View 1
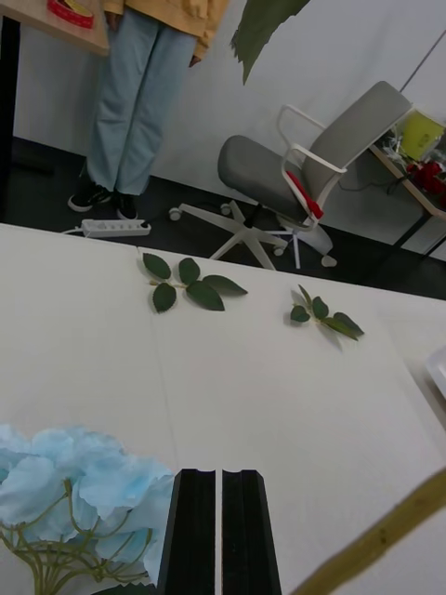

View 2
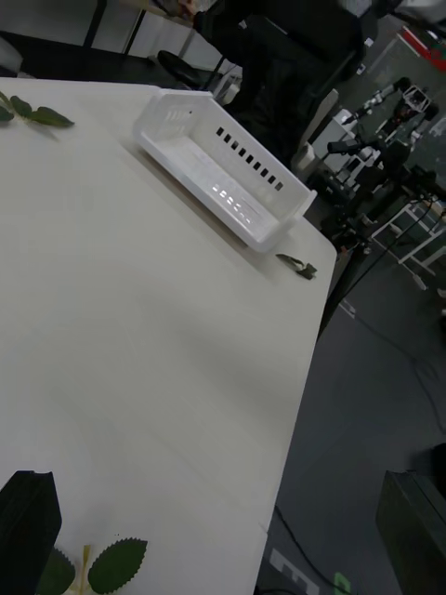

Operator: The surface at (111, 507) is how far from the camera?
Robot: Its depth is about 32 centimetres.
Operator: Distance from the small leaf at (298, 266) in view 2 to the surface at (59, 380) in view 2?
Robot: About 63 centimetres, straight-line.
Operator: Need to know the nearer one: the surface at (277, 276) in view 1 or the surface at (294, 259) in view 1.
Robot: The surface at (277, 276) in view 1 is nearer the lens.
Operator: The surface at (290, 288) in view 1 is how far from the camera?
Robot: 60 centimetres, roughly.
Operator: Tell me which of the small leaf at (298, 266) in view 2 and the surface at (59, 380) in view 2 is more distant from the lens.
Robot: The small leaf at (298, 266) in view 2 is more distant.
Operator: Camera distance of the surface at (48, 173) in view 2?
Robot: It's roughly 54 centimetres from the lens.
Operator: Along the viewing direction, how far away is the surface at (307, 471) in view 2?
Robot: Depth: 148 centimetres.
